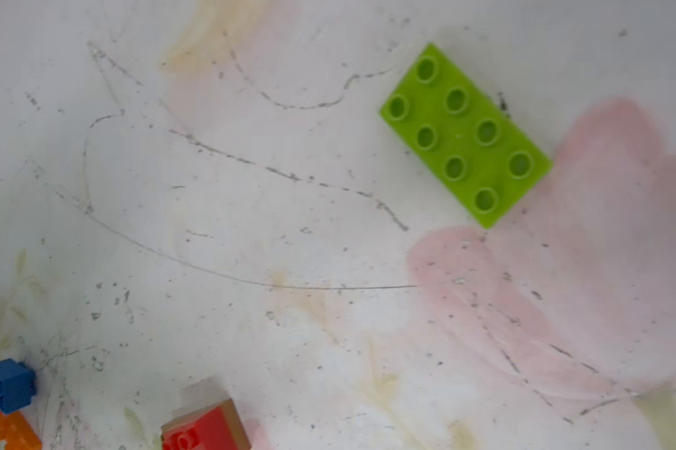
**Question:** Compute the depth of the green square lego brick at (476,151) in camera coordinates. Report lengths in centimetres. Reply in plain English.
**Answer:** The estimated depth of the green square lego brick at (476,151) from the camera is 14.7cm.

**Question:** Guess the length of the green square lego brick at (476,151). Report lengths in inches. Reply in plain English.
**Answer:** In real life, the green square lego brick at (476,151) is about 2.5in long.

